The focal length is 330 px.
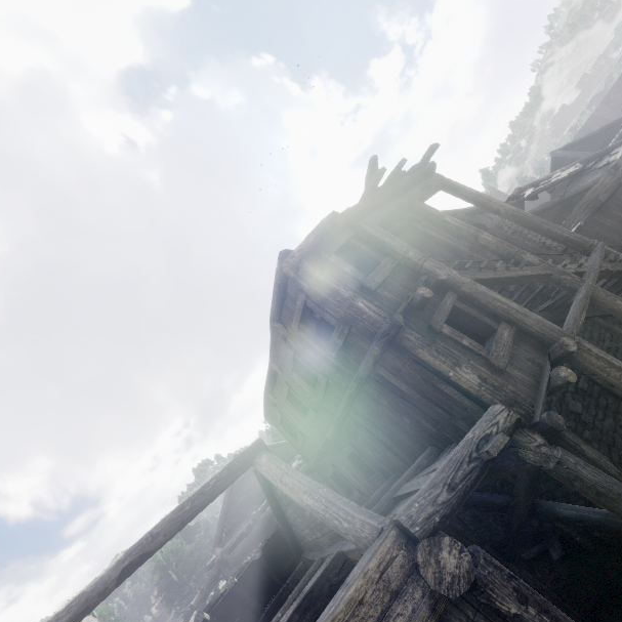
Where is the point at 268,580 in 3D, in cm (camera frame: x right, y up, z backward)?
(-123, -800, -985)

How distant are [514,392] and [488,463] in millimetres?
1891

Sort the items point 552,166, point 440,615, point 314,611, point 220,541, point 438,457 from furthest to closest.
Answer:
point 552,166 > point 220,541 > point 438,457 > point 314,611 > point 440,615

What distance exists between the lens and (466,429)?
249 inches

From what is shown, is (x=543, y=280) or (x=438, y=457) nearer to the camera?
(x=438, y=457)

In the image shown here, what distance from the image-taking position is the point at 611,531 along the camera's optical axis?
5.33 meters

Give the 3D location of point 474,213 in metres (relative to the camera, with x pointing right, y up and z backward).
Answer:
(7.09, 4.20, -13.93)

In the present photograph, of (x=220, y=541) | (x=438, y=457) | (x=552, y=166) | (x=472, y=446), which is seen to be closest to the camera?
(x=472, y=446)

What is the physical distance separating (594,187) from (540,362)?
13735 mm

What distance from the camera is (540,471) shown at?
18.3ft

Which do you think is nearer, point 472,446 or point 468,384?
point 472,446

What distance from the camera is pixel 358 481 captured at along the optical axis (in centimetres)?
1097

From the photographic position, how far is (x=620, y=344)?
9762 millimetres

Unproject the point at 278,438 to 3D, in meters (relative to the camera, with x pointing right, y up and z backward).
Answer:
(-3.87, -15.26, -39.73)

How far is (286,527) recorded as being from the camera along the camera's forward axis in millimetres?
9330

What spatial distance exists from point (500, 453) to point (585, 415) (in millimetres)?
5300

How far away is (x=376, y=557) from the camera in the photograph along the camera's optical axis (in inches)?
141

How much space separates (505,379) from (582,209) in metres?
14.8

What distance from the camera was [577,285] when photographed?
7801 millimetres

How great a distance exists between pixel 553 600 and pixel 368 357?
675 cm

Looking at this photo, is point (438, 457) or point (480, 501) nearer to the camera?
point (438, 457)

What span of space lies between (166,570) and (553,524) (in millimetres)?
35357

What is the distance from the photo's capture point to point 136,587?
76661 mm
